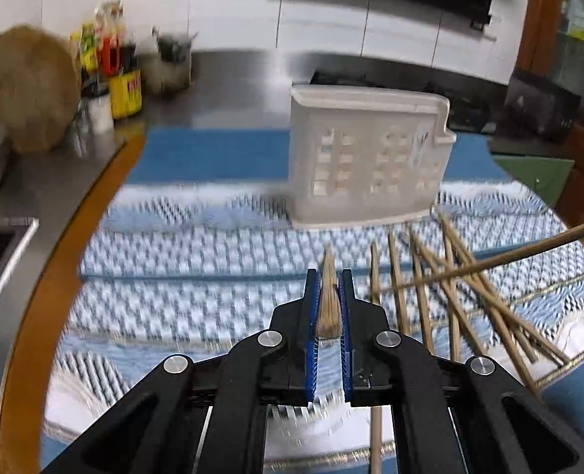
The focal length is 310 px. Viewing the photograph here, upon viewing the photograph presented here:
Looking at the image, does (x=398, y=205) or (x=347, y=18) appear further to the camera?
(x=347, y=18)

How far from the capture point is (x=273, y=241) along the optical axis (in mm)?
320

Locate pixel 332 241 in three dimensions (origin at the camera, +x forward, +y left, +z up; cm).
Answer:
(32.5, -4.3, -0.5)

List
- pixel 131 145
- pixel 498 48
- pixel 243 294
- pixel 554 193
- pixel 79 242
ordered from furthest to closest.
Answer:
1. pixel 498 48
2. pixel 554 193
3. pixel 131 145
4. pixel 79 242
5. pixel 243 294

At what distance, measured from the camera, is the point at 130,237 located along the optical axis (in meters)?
0.309

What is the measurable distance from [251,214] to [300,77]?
2.811 feet

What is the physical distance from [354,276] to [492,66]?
1.409 metres

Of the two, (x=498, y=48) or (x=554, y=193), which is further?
(x=498, y=48)

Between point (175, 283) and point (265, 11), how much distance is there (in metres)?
0.997

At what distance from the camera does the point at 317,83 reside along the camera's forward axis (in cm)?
85.8

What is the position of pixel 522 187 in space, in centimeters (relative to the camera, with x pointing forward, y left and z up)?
(43.3, -41.6, 7.9)

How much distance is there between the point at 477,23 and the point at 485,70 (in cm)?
23.8

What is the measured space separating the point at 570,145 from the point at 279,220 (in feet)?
4.224

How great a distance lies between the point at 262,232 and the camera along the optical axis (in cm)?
33.2

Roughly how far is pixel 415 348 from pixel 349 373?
0.019 metres

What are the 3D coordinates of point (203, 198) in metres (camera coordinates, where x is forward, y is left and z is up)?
(0.376, 0.113, 0.047)

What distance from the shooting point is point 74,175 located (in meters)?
0.443

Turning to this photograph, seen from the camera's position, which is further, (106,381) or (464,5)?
(464,5)

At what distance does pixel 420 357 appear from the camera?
71 mm

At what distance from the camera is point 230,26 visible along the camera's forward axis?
2.838 ft

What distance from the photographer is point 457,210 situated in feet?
1.230

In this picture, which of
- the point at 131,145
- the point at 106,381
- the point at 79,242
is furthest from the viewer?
the point at 131,145

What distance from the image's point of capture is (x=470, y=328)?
0.232 metres
